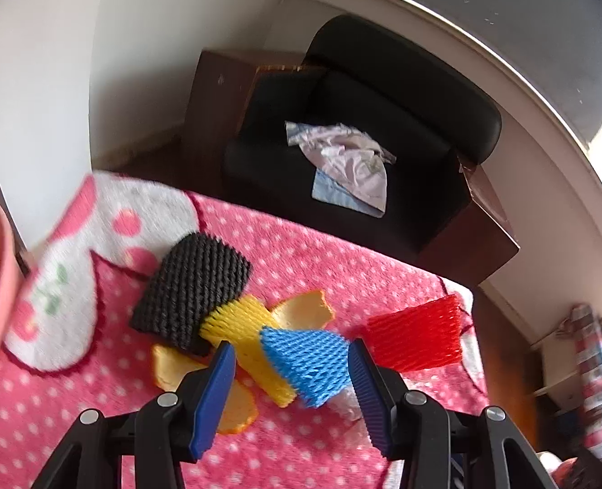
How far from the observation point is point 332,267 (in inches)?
11.45

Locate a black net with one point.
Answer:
(192, 295)

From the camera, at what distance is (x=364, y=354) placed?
0.328 ft

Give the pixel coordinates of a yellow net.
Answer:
[246,331]

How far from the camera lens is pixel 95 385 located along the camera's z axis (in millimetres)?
137

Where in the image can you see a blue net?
(309, 363)

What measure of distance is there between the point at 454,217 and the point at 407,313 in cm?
41.4

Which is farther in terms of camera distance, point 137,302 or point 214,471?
point 137,302

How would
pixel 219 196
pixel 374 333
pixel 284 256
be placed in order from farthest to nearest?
pixel 219 196, pixel 284 256, pixel 374 333

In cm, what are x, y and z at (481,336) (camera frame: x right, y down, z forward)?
(93.8, 44.6, 116.5)

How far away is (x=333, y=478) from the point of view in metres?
0.158

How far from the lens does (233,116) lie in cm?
64.1

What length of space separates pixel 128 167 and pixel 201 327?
3.458ft

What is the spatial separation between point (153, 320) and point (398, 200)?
28.36 inches

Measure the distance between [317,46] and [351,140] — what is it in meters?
0.498

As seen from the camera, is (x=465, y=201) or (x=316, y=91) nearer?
(x=465, y=201)

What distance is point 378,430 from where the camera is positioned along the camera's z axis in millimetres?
69

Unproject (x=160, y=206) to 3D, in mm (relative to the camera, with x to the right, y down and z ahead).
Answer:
(-137, -40, 251)

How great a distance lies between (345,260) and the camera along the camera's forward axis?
301mm

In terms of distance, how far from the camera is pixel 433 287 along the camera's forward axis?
0.337m

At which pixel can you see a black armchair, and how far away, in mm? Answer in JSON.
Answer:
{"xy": [386, 119], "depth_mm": 922}
